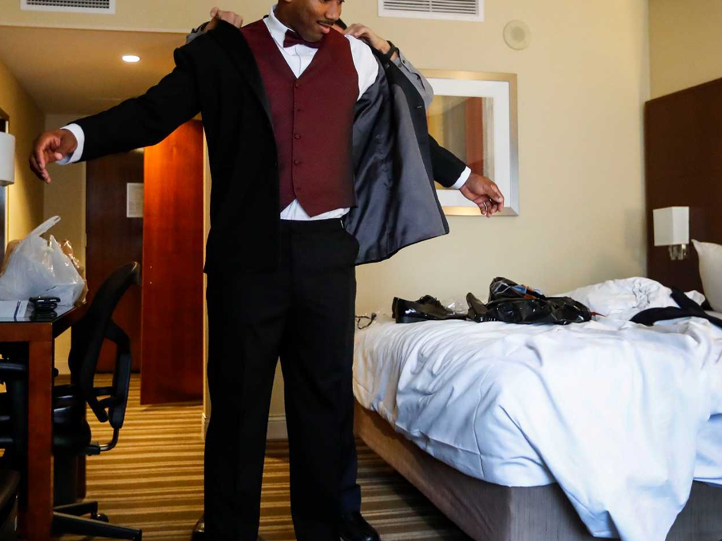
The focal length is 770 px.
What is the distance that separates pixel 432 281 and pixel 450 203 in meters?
0.46

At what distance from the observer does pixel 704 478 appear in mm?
1882

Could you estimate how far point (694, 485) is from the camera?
6.30 ft

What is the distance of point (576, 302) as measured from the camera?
2.84m

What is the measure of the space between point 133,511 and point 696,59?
3.81 metres

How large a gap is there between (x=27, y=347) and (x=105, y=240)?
15.1ft

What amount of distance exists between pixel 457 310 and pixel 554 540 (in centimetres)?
173

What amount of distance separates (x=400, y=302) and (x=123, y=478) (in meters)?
1.40

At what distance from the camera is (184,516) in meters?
2.69

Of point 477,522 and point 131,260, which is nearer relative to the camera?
point 477,522

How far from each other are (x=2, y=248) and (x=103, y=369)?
6.88 feet

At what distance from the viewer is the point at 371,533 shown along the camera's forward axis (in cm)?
241

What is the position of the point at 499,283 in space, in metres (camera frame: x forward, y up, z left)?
(3.04, -0.05, -0.54)

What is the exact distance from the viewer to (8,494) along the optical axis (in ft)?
4.46

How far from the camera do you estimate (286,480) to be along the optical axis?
10.6 ft

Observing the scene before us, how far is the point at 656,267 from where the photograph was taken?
4.68 meters

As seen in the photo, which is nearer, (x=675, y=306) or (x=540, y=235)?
(x=675, y=306)

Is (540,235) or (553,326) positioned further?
(540,235)

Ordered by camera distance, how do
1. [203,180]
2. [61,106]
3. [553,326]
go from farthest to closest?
[61,106], [203,180], [553,326]

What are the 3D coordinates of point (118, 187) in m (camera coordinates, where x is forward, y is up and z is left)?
(6.70, 0.73, 2.15)

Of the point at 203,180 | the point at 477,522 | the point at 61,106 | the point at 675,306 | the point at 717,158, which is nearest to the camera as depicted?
the point at 477,522

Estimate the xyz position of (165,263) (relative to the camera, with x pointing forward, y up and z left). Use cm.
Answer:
(514, 5, 132)

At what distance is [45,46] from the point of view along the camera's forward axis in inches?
172
